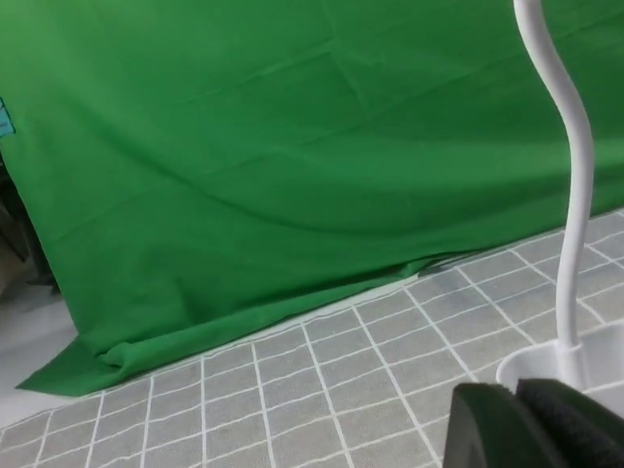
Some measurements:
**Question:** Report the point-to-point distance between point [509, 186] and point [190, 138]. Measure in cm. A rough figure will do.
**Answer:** 28 cm

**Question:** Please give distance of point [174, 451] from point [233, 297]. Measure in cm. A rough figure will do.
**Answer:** 19 cm

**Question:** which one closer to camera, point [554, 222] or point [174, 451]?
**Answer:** Point [174, 451]

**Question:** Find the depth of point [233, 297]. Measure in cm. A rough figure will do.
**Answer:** 68 cm

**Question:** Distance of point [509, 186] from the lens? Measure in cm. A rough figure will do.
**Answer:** 65 cm

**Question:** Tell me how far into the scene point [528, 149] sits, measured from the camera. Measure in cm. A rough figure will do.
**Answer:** 65 cm

